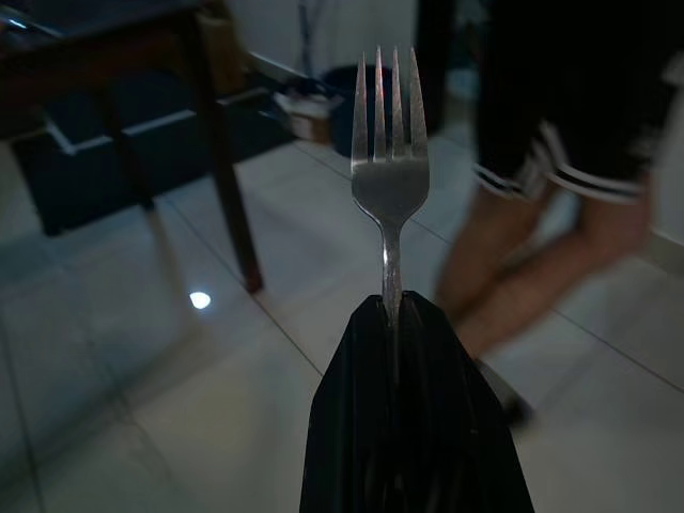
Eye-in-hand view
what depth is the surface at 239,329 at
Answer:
roughly 1034 mm
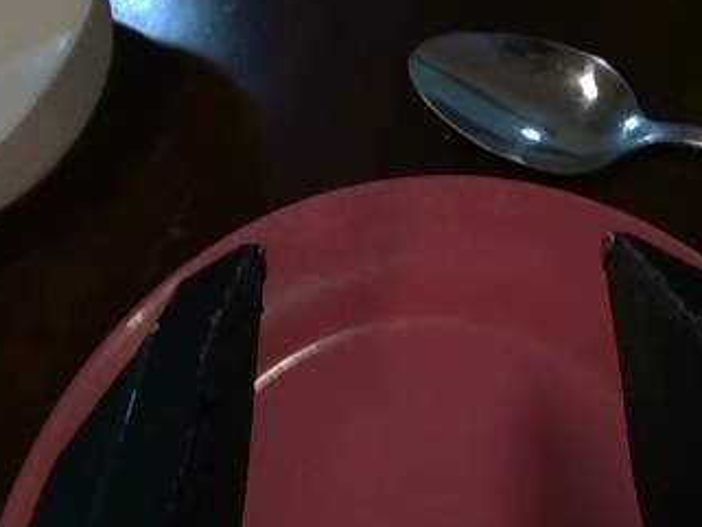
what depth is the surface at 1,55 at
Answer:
roughly 325 mm
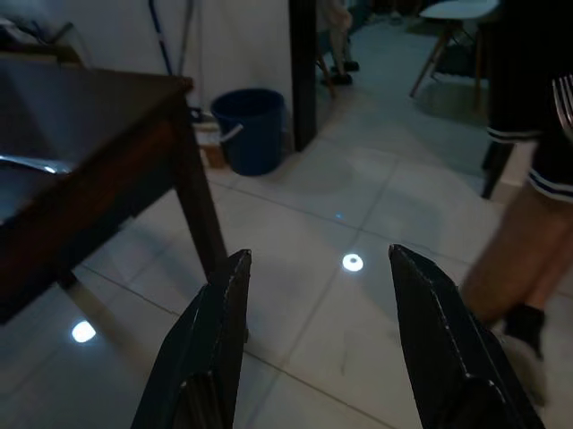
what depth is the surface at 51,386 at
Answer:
roughly 834 mm
